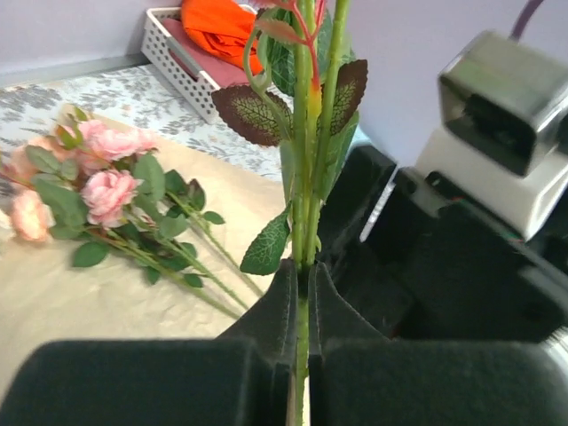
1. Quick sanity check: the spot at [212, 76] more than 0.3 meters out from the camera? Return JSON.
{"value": true}
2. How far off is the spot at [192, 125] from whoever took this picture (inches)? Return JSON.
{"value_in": 27.4}
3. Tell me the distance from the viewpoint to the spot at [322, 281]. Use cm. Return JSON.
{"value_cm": 11.5}
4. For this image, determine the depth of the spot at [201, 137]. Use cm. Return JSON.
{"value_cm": 69.2}
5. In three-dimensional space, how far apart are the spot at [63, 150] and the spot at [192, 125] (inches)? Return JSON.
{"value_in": 10.3}
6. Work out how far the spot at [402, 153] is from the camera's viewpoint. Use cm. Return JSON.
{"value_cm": 95.1}
